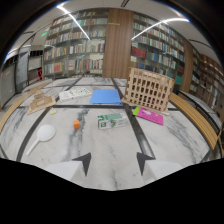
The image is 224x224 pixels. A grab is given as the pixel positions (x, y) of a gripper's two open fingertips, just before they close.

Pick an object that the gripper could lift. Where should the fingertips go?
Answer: [[71, 126], [82, 124]]

